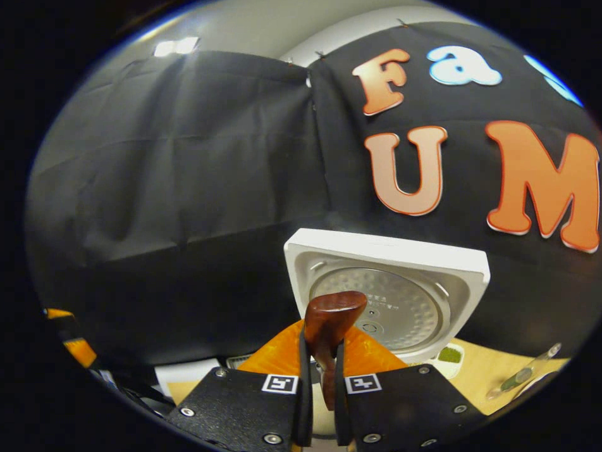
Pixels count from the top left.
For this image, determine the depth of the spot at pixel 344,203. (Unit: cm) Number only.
84.9

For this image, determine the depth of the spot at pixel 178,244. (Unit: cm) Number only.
69.6

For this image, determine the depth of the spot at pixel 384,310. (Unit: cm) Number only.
21.6

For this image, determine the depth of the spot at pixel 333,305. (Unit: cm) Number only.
9.2

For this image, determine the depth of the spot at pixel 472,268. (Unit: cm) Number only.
12.8

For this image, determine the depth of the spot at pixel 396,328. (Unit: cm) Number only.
21.4

